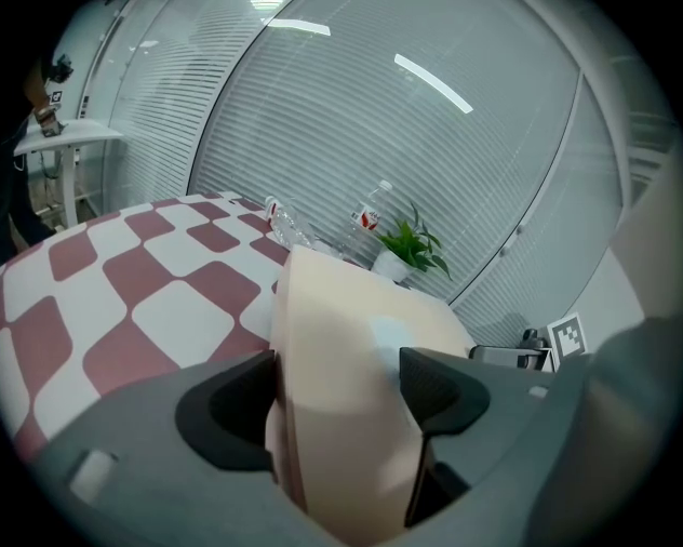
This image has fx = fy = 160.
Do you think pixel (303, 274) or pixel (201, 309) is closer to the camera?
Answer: Pixel (303, 274).
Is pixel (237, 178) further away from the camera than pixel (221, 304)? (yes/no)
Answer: Yes.
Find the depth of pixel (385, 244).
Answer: 0.389 m.
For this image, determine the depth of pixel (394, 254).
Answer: 0.381 m.
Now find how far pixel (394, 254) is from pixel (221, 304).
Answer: 0.355 m.
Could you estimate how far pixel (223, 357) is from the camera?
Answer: 0.122 m.
